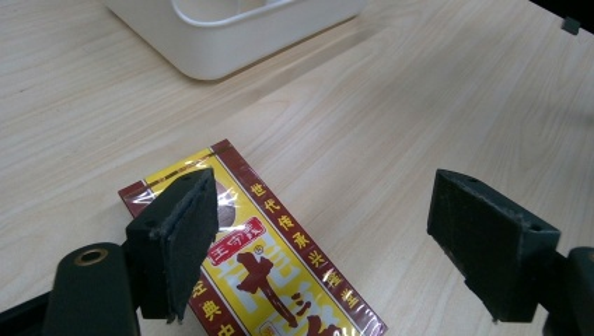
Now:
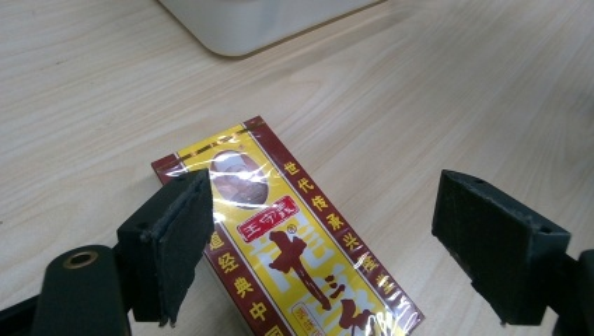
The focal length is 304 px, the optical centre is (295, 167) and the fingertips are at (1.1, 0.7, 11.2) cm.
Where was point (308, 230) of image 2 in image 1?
[275, 250]
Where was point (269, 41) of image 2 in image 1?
[243, 63]
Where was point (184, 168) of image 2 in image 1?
[151, 195]
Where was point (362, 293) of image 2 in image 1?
[327, 308]
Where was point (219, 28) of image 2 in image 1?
[195, 53]
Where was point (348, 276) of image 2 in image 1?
[313, 293]
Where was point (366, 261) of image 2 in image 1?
[331, 276]
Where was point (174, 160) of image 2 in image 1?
[142, 187]
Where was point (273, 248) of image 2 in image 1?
[241, 270]
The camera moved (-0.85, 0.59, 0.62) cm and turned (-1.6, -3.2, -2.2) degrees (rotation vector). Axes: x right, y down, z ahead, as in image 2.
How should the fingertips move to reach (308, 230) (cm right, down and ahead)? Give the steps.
Match in image 1: (275, 250)
Lens distortion: small
Without the rotation = (275, 250) rotated by (1.6, 3.2, 2.2) degrees = (289, 240)
Disparity in x = 289 − 308 = -19 px
Pixels from centre = 289 − 295 = -6 px
Depth = (focal length × move right − pixels from centre × move ahead) / disparity = (304 × (-0.85) − (-6) × 0.62) / (-19) = (-258.4 − (-3.72)) / (-19) = -254.68 / (-19) = 13.4 cm
Right of the camera = (x − centre x) × depth / focal length = (308 − 295) × 13.4 / 304 = 0.6 cm
Down from the camera = (y − centre y) × depth / focal length = (230 − 167) × 13.4 / 304 = 2.8 cm
Offset = (right, down, depth) − fingertips = (0.6, 2.8, 13.4) − (1.1, 0.7, 11.2) = (-0.5, 2.1, 2.2) cm
Between the fingers? no
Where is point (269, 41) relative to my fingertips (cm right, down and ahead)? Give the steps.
Match in image 1: (243, 63)
Lens distortion: small
Without the rotation = (243, 63) rotated by (1.6, 3.2, 2.2) degrees = (264, 53)
Disparity in y = 53 − 41 = 12 px
Pixels from centre = 53 − 167 = -114 px
Depth = (focal length × move down − pixels from centre × move ahead) / disparity = (304 × 0.59 − (-114) × 0.62) / 12 = (179.36 − (-70.68)) / 12 = 250.04 / 12 = 20.8 cm
Right of the camera = (x − centre x) × depth / focal length = (269 − 295) × 20.8 / 304 = -1.8 cm
Down from the camera = (y − centre y) × depth / focal length = (41 − 167) × 20.8 / 304 = -8.6 cm
Offset = (right, down, depth) − fingertips = (-1.8, -8.6, 20.8) − (1.1, 0.7, 11.2) = (-2.9, -9.3, 9.6) cm
Between the fingers? no
